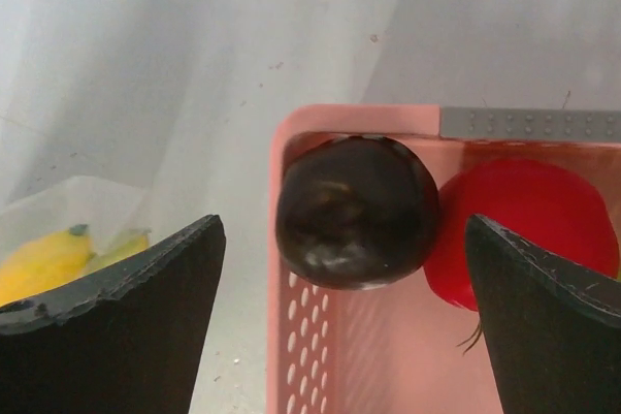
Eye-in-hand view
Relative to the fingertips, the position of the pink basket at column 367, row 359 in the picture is lower.
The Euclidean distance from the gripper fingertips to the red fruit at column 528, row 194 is 74 mm.
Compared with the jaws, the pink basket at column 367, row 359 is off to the right.
